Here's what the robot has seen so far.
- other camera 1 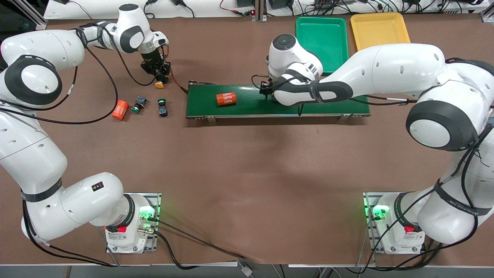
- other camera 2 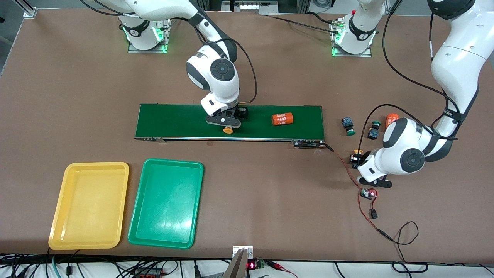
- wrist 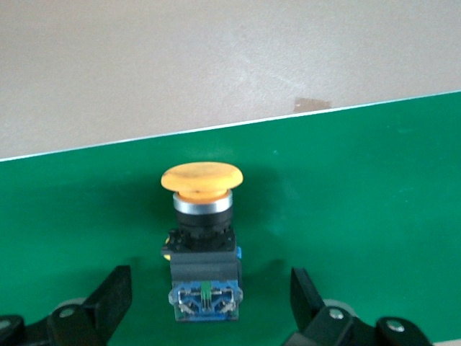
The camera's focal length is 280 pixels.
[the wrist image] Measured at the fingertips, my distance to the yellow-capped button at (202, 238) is 0.043 m.
